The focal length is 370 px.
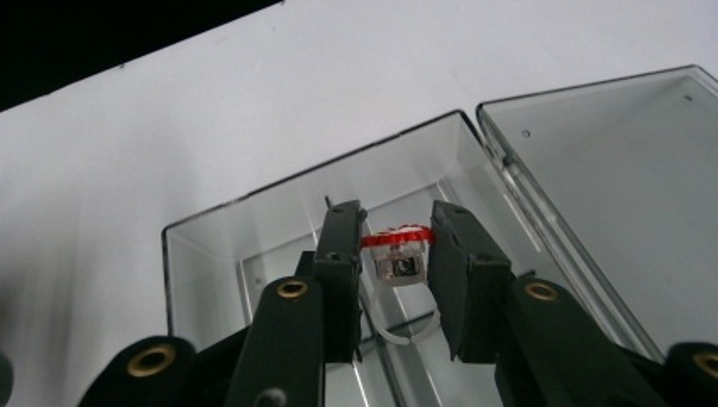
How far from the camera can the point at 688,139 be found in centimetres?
16.2

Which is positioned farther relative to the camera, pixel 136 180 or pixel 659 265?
pixel 136 180

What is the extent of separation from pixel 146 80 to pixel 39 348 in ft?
0.581

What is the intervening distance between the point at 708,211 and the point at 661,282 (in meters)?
0.038

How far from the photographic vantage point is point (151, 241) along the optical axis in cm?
19.4

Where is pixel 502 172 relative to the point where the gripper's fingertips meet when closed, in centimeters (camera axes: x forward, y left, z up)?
(1.6, -4.1, 2.0)

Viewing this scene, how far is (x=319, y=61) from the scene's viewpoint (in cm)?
23.3

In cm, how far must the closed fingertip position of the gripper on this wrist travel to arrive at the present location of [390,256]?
2.4

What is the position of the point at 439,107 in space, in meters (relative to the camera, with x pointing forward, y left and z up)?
(0.198, -0.044, 0.052)

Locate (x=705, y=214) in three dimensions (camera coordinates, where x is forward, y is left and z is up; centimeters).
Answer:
(14.6, -13.9, -0.4)

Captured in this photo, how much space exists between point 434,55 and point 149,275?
0.197 meters

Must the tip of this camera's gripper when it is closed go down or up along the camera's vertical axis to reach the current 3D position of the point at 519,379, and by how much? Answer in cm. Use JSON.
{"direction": "down", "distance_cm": 2.2}

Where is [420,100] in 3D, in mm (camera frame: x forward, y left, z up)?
(202, -35, 57)

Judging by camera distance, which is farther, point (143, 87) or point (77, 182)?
point (143, 87)

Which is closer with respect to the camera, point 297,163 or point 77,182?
point 297,163

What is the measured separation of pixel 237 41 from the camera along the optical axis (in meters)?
0.258

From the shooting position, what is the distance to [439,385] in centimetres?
13.6

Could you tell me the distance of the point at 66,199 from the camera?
220 mm

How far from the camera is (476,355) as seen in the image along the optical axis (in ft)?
0.249

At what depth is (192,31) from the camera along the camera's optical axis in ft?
0.930

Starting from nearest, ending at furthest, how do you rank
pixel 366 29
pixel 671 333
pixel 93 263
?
pixel 671 333 < pixel 93 263 < pixel 366 29

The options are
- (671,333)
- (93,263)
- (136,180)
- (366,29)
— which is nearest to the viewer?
(671,333)

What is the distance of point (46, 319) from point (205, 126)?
0.428 ft

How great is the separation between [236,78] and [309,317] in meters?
0.218

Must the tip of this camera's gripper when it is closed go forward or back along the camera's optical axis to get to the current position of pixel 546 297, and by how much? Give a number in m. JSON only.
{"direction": "back", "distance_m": 0.045}

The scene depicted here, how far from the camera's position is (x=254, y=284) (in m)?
0.170

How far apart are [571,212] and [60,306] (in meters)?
0.250
